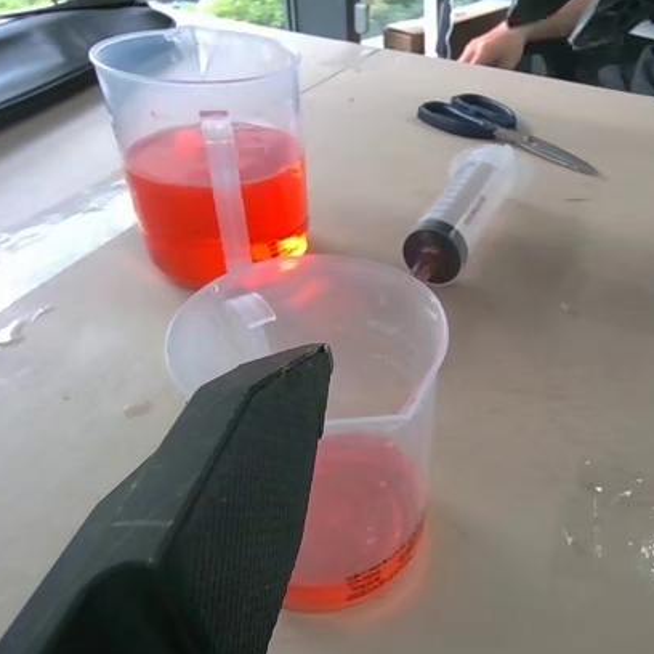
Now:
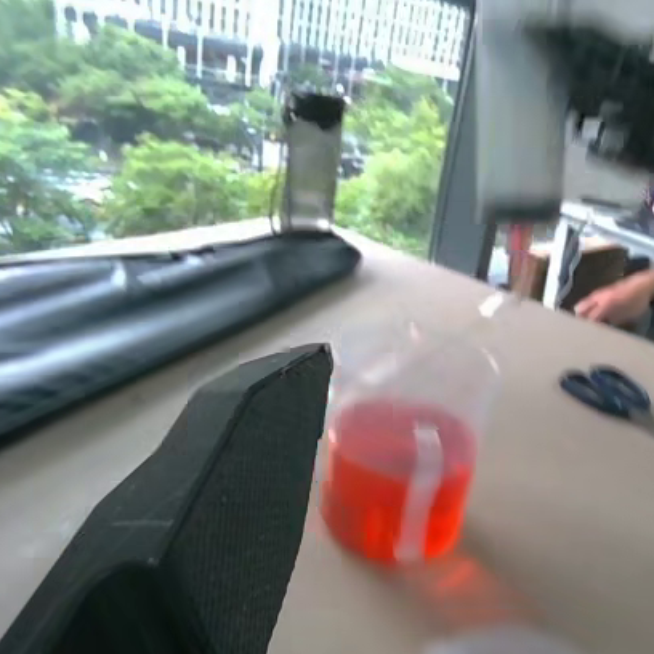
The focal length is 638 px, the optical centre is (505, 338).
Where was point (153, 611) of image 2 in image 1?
on the gripper
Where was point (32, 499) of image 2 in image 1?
out of view
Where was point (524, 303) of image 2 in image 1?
[380, 53]
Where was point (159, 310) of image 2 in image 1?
out of view
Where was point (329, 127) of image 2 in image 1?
out of view
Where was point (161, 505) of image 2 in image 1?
on the gripper
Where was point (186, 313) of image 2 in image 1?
out of view
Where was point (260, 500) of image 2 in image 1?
on the gripper
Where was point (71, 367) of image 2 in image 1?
out of view
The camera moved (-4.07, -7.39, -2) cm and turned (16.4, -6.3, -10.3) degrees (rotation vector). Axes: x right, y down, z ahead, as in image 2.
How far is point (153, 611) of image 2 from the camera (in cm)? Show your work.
Same point in image 1: it moves with the camera, so can't triangulate
Depth by eye ≈ 5.6 cm
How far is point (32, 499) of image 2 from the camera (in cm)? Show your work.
Same point in image 1: out of view, so can't triangulate
Depth by eye ≈ 31.7 cm
